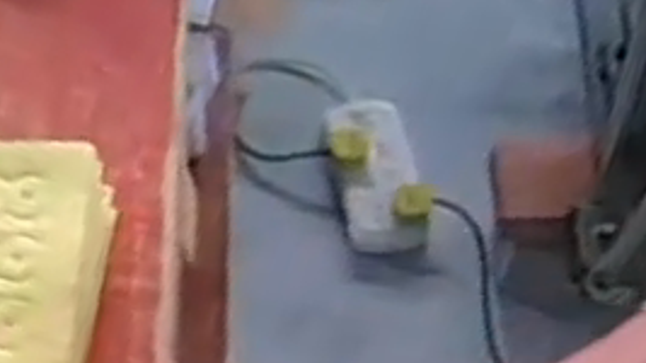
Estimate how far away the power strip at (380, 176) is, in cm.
169.3
